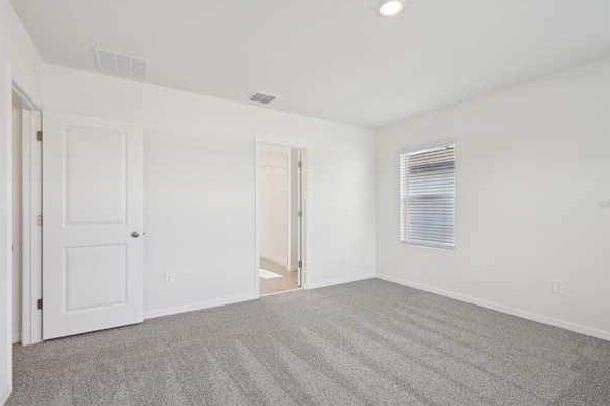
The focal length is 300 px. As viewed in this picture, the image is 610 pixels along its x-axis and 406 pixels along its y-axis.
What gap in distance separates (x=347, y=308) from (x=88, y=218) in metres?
2.79

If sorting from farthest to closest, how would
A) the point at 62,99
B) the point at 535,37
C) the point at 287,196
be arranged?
the point at 287,196 → the point at 62,99 → the point at 535,37

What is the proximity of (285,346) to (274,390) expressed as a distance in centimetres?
62

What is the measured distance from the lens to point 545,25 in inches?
85.3

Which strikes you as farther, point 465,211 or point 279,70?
point 465,211

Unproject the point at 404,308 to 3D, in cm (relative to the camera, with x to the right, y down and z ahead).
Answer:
(115, 121, 349)

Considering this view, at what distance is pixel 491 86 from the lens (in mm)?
3259

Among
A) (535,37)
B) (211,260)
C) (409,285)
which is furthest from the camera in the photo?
(409,285)

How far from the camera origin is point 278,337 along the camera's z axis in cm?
272

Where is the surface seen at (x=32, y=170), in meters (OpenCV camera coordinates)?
(-2.36, -0.28, 2.64)

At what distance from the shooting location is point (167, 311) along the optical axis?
3.28 meters

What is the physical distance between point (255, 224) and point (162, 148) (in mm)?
1376

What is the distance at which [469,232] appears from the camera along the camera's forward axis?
3707mm

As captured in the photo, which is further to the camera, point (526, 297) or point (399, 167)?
point (399, 167)

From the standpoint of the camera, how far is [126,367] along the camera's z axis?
2220mm

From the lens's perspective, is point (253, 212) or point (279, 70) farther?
point (253, 212)

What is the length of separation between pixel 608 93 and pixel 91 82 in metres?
4.73

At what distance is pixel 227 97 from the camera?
3601 mm

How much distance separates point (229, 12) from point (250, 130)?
71.4 inches

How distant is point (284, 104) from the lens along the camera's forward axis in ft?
12.5

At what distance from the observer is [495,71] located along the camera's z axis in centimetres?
289

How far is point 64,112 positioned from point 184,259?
71.2 inches

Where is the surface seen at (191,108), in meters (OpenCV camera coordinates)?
(-1.29, -1.07, 3.44)
